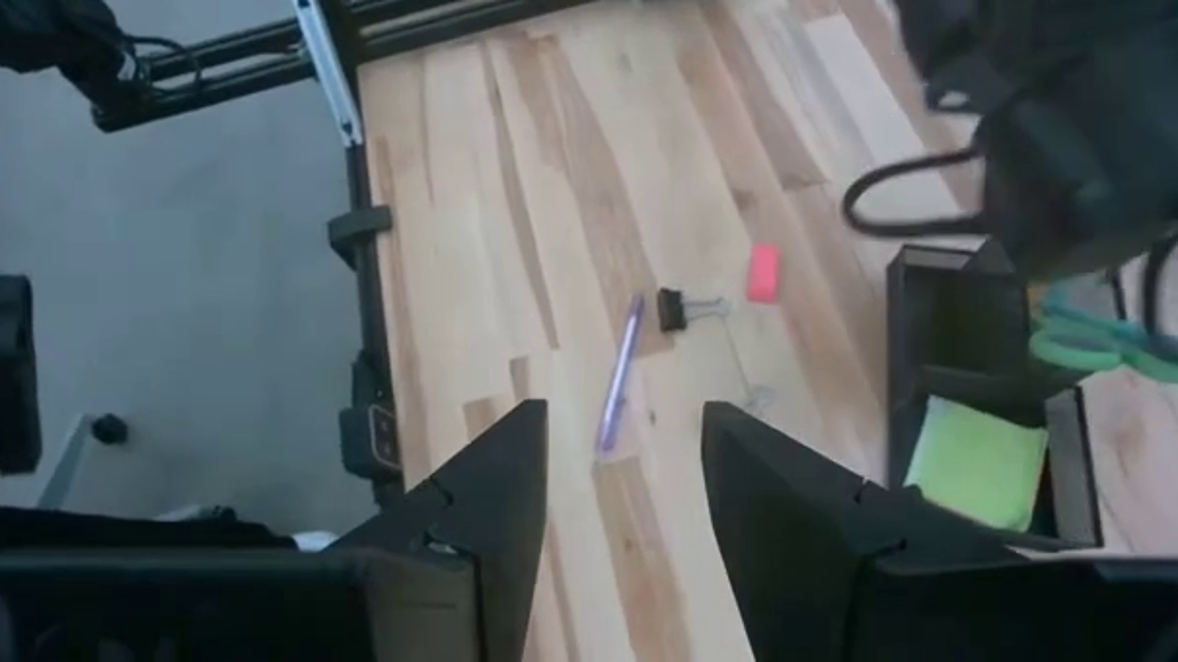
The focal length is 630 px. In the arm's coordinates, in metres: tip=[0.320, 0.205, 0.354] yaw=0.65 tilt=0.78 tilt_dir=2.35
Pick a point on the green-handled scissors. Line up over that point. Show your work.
Green-handled scissors: pixel (1081, 341)
Spot straight below the gripper: (645, 548)
Offset right in the picture ≈ 0.236 m
Offset up in the picture ≈ 0.093 m
Picture right, in the arm's axes = (cos(yaw), sin(yaw)) = (cos(0.65), sin(0.65)) = (0.796, 0.605)
Picture up, in the arm's axes = (-sin(yaw), cos(yaw)) = (-0.605, 0.796)
Move = offset right · picture right + offset up · picture up = 0.236 · (0.796, 0.605) + 0.093 · (-0.605, 0.796) = (0.132, 0.217) m
New position = tip + move = (0.320, 0.205) + (0.132, 0.217) = (0.452, 0.422) m
Distance to move = √(0.132² + 0.217²) = 0.254 m
Already lined up (within 0.02 m)? 0.254 ≥ 0.02, so no
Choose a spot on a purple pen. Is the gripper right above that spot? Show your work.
Purple pen: pixel (614, 400)
Spot straight below the gripper: (645, 548)
Offset right in the picture ≈ -0.019 m
Offset up in the picture ≈ 0.110 m
Picture right, in the arm's axes = (cos(yaw), sin(yaw)) = (cos(0.65), sin(0.65)) = (0.796, 0.605)
Picture up, in the arm's axes = (-sin(yaw), cos(yaw)) = (-0.605, 0.796)
Move = offset right · picture right + offset up · picture up = -0.019 · (0.796, 0.605) + 0.110 · (-0.605, 0.796) = (-0.082, 0.076) m
New position = tip + move = (0.320, 0.205) + (-0.082, 0.076) = (0.238, 0.281) m
Distance to move = √((-0.082)² + 0.076²) = 0.112 m
Lined up (within 0.02 m)? 0.112 ≥ 0.02, so no
